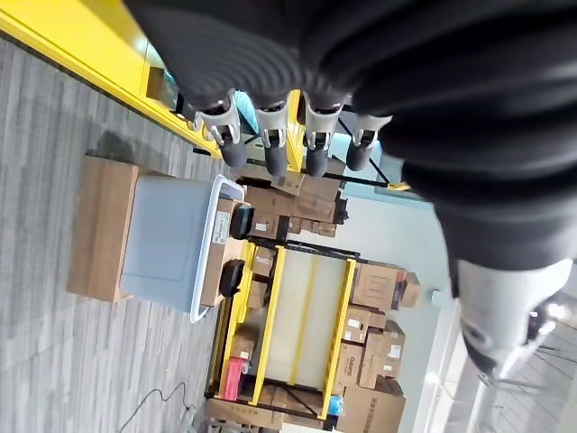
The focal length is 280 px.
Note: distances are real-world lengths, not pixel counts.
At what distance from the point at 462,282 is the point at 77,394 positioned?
1.562 m

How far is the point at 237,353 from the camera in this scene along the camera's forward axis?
2.912 metres

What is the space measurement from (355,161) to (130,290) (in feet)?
3.615

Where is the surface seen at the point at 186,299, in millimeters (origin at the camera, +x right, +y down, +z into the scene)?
(-394, 246, 1029)

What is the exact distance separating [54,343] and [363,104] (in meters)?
1.348

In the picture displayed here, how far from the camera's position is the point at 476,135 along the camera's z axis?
0.059m

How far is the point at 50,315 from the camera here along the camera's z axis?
97.0 centimetres

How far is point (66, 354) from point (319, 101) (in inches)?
54.51

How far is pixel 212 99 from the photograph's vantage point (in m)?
0.112

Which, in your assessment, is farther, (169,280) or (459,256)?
(169,280)

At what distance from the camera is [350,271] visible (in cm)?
293.7

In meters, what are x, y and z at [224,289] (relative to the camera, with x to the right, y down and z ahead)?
(-0.268, 0.215, 1.071)

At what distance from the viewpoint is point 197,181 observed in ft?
3.349

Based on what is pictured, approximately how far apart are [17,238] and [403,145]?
111.6 cm

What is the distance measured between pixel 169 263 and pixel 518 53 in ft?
3.654

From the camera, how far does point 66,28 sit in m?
0.650

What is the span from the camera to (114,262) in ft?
3.394

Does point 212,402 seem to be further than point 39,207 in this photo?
Yes

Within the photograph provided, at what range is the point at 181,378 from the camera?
2219 mm

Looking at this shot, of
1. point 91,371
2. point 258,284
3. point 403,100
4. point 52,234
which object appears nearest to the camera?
point 403,100

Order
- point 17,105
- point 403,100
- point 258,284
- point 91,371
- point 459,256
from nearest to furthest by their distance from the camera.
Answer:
point 403,100 < point 459,256 < point 17,105 < point 91,371 < point 258,284

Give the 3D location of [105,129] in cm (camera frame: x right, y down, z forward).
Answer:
(-71.5, -39.1, 107.5)

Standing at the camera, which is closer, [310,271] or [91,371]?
[91,371]
